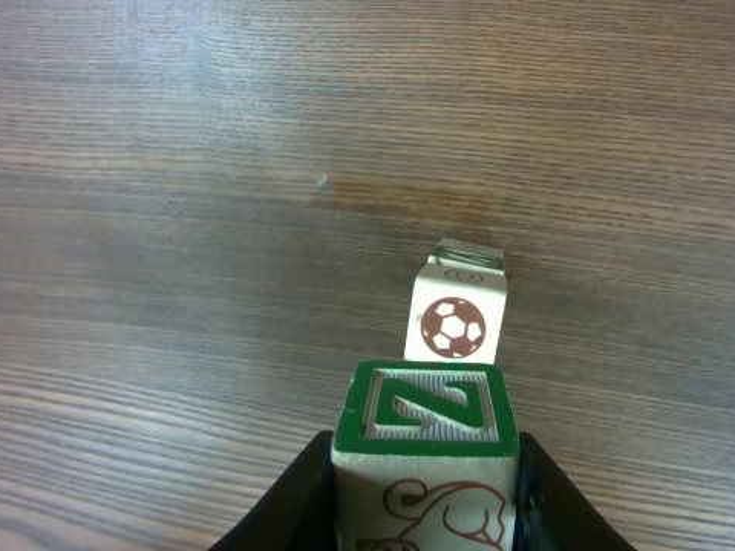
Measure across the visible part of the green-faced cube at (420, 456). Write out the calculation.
Physical size ≈ 2.9 cm
Endpoints: (333, 456), (518, 456)
Size in pixels = 518 - 333 = 185 px
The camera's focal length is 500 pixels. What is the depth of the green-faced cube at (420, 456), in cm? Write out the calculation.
Depth = focal length · physical size / size in pixels = 500 · 2.9 / 185 = 7.8 cm
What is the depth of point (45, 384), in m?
0.306
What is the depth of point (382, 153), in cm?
24.8
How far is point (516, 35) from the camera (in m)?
0.228
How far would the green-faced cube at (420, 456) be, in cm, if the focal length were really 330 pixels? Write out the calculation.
Depth = focal length · physical size / size in pixels = 330 · 2.9 / 185 = 5.2 cm
